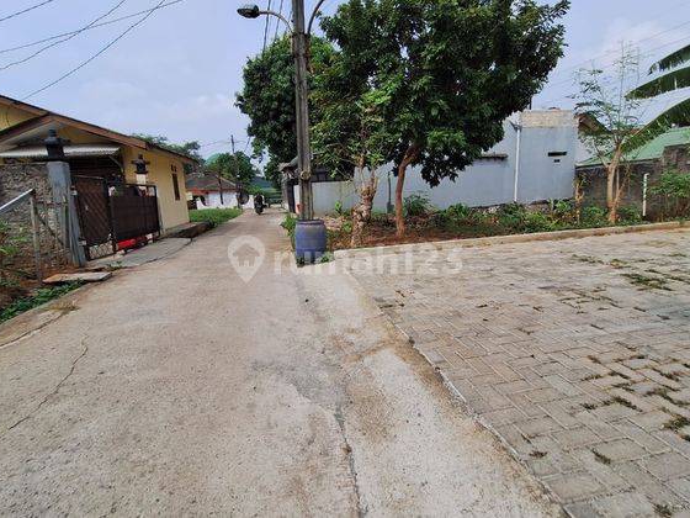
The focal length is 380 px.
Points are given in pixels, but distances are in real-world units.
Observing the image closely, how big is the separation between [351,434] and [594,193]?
18096 millimetres

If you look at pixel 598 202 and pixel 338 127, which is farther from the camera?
pixel 598 202

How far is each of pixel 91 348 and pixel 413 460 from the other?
11.1 ft

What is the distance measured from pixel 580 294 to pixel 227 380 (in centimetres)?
425

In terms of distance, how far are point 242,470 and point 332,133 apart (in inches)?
301

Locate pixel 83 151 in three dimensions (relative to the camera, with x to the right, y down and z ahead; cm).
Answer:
(-734, -302, 1073)

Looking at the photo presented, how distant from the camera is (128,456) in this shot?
2.21m

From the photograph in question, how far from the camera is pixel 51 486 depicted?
2001mm

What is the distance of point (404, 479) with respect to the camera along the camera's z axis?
201cm

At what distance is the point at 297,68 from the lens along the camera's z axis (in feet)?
25.8

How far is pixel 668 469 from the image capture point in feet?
6.19

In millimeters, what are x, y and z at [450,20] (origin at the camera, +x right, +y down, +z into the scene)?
(2049, -4646, 7461)

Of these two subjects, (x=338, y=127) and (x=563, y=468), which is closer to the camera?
(x=563, y=468)

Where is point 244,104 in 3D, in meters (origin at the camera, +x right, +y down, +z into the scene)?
(-5.39, -8.29, 20.53)

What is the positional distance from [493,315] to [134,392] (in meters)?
3.46

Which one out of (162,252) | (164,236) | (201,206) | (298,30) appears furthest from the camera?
(201,206)

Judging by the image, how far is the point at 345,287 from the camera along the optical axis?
5797 millimetres

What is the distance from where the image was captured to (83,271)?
7022 mm

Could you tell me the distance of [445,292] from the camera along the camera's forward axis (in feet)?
16.7

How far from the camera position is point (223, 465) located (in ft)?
6.96

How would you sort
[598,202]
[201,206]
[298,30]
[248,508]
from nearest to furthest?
1. [248,508]
2. [298,30]
3. [598,202]
4. [201,206]

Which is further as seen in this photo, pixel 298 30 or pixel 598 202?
pixel 598 202

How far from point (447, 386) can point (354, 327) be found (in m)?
1.57
